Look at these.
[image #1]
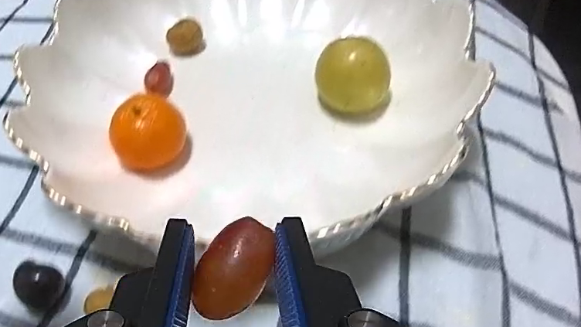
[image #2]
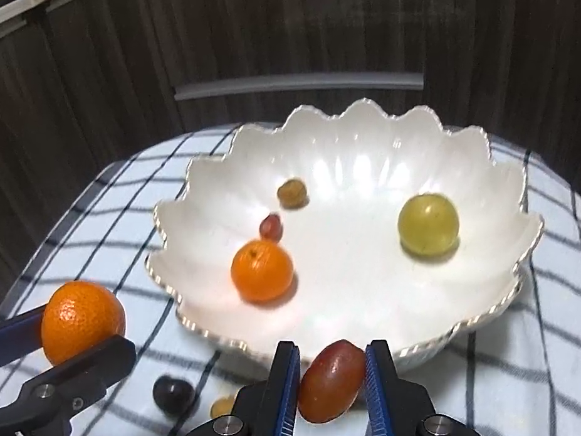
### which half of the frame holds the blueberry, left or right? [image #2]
left

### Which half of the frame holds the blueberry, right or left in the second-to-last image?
left

